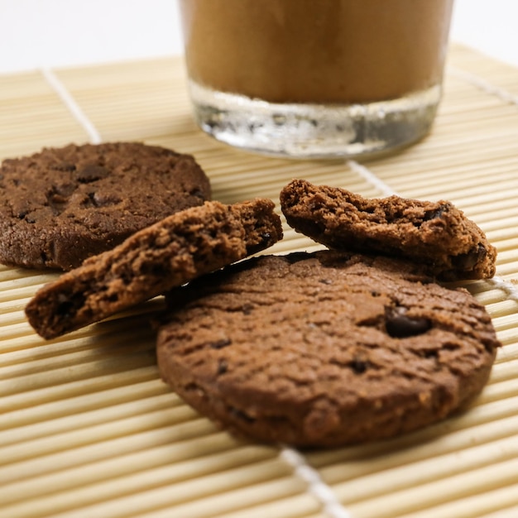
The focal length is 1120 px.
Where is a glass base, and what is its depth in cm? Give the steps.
Position in the image: (314, 123)
Opposite edges: (197, 121), (430, 126)
Size in the image = sqrt((430 - 197)**2 + (126 - 121)**2) = 233 px
Physical size ~ 6.1 cm
Distance = focal length * physical size / size in the image = 1120 * 6.1 / 233 = 29.3 cm
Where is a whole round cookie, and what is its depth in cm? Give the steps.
Position in the image: (323, 347)
Opposite edges: (157, 345), (495, 350)
Size in the image = sqrt((495 - 157)**2 + (350 - 345)**2) = 338 px
Physical size ~ 5.8 cm
Distance = focal length * physical size / size in the image = 1120 * 5.8 / 338 = 19.2 cm
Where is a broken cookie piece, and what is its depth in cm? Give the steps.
Position in the image: (155, 263)
Opposite edges: (28, 318), (271, 211)
Size in the image = sqrt((271 - 28)**2 + (318 - 211)**2) = 266 px
Physical size ~ 4.7 cm
Distance = focal length * physical size / size in the image = 1120 * 4.7 / 266 = 19.8 cm
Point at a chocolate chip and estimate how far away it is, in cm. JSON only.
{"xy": [405, 323], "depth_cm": 19.6}
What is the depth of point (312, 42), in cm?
26.9
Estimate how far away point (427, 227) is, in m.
0.21
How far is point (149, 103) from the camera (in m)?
0.35
